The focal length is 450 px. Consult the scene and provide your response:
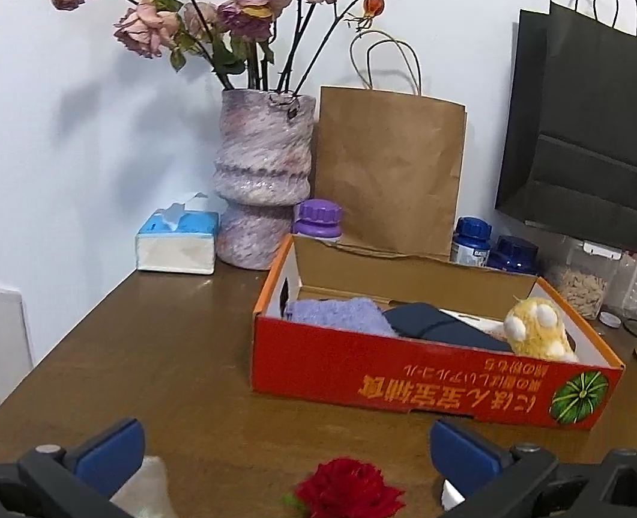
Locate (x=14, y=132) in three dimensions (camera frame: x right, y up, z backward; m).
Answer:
(-0.545, 0.250, -0.660)

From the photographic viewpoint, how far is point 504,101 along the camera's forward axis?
623 millimetres

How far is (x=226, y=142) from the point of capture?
1.813ft

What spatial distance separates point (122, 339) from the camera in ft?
1.298

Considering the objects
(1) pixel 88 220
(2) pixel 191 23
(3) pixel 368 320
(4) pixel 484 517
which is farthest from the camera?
(1) pixel 88 220

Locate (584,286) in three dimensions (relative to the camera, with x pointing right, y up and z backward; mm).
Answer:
(404, -30, -594)

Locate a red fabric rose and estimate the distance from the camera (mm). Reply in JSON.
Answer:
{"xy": [349, 493], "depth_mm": 222}

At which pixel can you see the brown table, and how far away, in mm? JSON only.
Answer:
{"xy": [184, 367], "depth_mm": 367}

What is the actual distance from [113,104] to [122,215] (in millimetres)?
190

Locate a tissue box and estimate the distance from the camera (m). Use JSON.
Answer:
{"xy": [178, 241], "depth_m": 0.546}

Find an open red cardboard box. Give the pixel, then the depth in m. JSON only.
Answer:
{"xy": [412, 385], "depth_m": 0.334}

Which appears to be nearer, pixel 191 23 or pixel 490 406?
pixel 490 406

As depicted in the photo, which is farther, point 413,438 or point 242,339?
point 242,339

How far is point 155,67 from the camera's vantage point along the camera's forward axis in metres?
0.628

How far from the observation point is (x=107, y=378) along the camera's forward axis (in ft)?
1.092

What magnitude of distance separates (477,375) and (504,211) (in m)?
0.385

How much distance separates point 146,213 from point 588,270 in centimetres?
70.4

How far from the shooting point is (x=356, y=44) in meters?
0.609

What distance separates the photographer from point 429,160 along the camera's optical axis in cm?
58.5

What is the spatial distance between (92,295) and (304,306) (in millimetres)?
513

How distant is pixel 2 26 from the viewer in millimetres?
592
